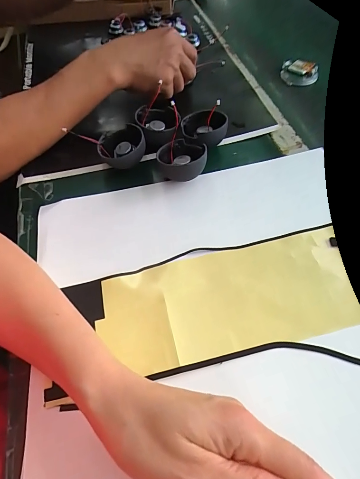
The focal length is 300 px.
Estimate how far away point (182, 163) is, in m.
0.362
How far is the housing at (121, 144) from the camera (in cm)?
39.7
